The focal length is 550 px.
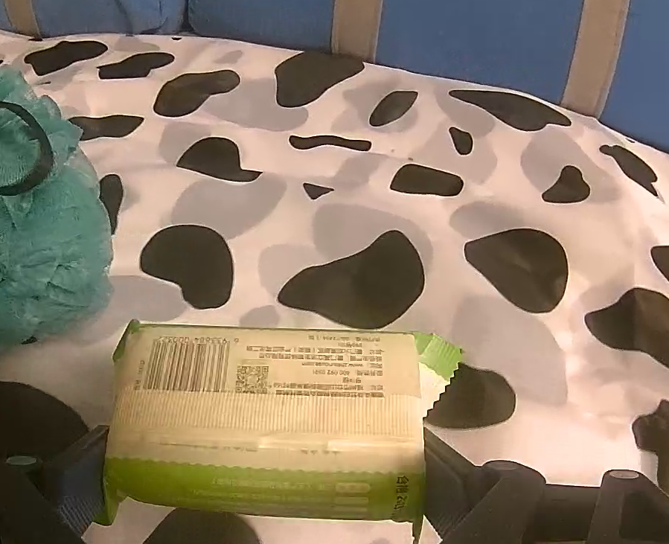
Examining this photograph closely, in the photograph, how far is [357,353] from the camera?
13.5cm

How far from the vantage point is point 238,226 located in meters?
0.348

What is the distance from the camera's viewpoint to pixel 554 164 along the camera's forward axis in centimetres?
39.3

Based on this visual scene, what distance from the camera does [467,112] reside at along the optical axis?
446 millimetres

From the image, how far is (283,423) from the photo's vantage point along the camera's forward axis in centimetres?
12.2

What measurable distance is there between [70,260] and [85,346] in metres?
0.083

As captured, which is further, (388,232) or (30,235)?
(388,232)

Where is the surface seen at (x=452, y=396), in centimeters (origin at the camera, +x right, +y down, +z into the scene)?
(5.7, 5.8, 25.7)

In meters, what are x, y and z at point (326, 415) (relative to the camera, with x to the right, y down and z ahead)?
(-0.002, 0.033, 0.124)

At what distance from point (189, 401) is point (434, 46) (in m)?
0.446

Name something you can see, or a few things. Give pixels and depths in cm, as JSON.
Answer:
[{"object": "green wipes pack", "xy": [271, 419], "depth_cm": 12.2}]

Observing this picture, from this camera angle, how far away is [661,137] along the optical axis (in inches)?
18.21

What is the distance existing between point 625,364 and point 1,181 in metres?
0.315

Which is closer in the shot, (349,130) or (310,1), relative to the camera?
(349,130)

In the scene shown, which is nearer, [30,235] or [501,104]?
[30,235]

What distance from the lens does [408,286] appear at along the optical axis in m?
0.311

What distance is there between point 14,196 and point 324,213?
0.686 feet

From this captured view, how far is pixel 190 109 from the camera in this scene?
44.5cm
